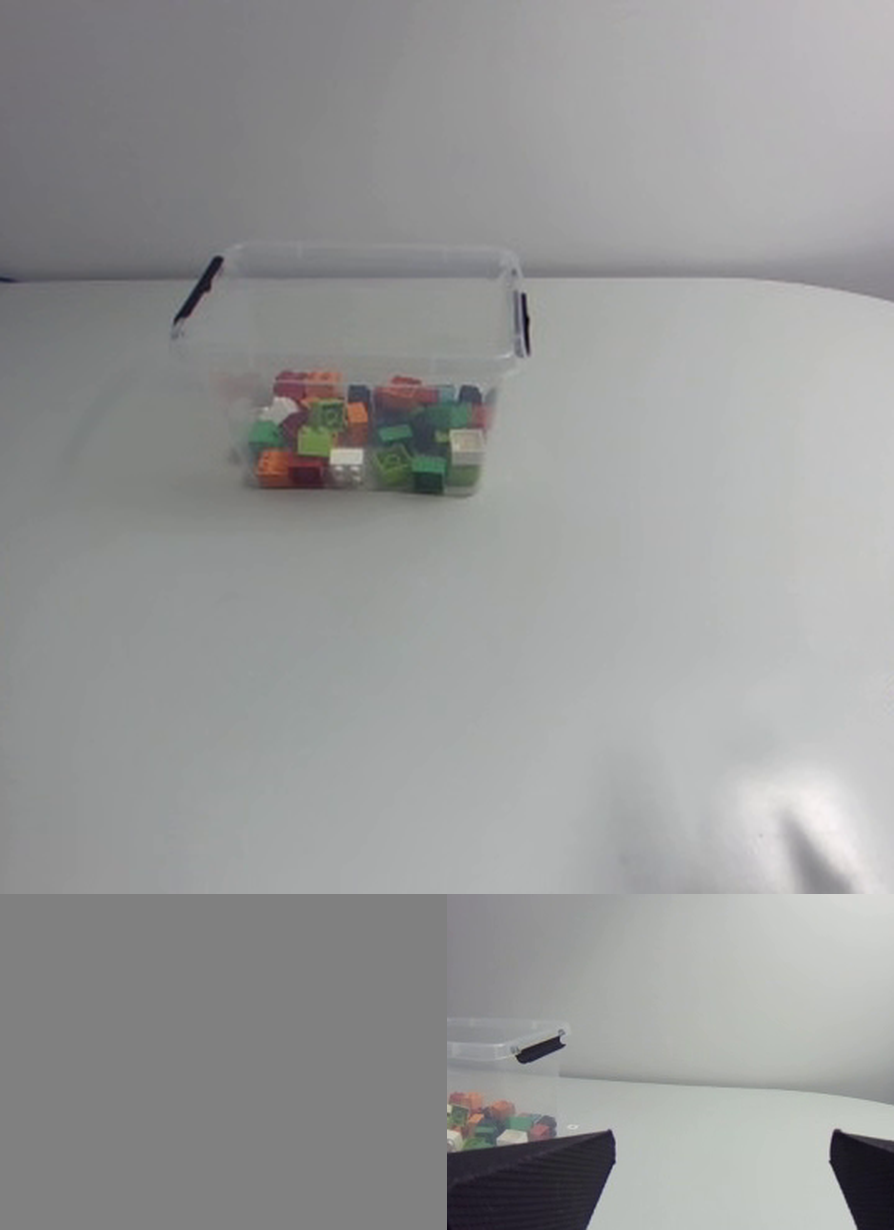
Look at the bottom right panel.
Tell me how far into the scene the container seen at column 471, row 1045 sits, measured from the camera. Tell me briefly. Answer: I'd estimate 34.4 centimetres.
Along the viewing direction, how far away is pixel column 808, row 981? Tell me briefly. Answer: Close to 73.0 centimetres.
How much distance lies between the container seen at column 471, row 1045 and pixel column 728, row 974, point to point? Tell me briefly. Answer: Somewhere around 56.3 centimetres.
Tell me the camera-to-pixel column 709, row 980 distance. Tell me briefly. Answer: Estimated at 76.1 centimetres.
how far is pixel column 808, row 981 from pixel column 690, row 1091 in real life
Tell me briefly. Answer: Close to 36.0 centimetres.
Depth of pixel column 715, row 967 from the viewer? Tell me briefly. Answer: I'd say 75.3 centimetres.
